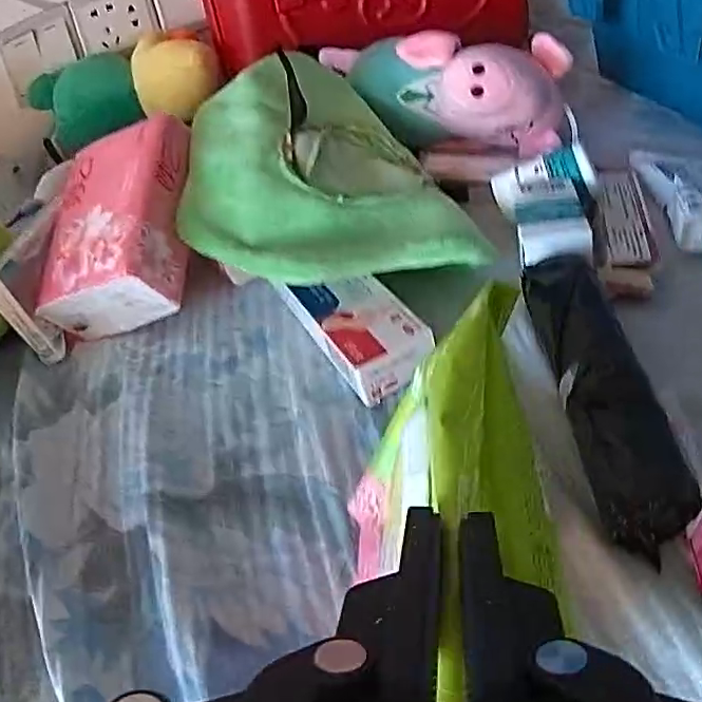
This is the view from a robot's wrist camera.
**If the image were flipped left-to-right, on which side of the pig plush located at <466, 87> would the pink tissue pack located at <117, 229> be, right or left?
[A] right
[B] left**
[A]

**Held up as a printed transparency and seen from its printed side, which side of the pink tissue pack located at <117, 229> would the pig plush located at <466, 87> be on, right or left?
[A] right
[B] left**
[A]

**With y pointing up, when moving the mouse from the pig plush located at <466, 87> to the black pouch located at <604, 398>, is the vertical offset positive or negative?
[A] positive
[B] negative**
[B]

